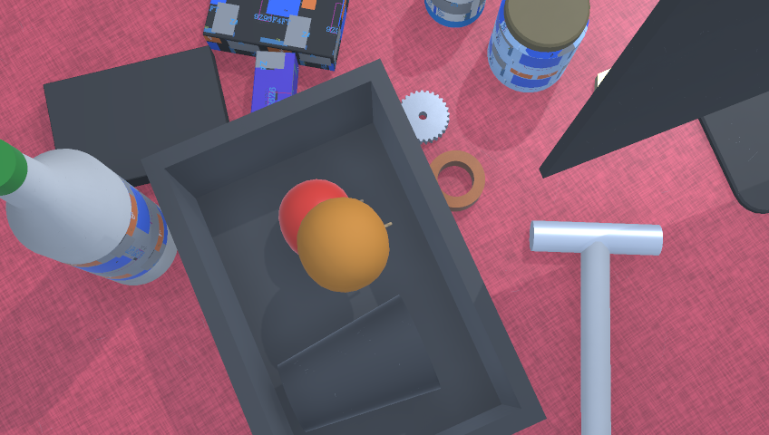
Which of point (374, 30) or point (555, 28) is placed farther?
point (374, 30)

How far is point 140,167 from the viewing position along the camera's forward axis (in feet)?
2.593

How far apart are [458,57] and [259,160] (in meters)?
0.207

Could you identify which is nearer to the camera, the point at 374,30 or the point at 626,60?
the point at 626,60

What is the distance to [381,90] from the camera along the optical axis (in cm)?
70.6

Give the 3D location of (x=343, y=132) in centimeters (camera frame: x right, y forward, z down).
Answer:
(-3.7, 81.2, -7.5)

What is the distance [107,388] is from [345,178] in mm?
275

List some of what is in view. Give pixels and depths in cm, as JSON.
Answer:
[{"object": "cup", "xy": [359, 368], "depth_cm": 70.8}]

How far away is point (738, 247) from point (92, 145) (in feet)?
1.883

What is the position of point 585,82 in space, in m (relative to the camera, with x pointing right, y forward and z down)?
(0.183, 0.832, -0.123)

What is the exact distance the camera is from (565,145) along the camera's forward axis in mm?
575

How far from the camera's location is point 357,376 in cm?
70.8

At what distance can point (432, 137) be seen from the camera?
0.811 meters

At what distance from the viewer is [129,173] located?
0.790 meters

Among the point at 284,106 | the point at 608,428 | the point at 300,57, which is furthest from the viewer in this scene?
the point at 300,57

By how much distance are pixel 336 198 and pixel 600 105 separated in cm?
26.5

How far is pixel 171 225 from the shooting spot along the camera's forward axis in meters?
0.688

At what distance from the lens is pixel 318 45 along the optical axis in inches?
31.47
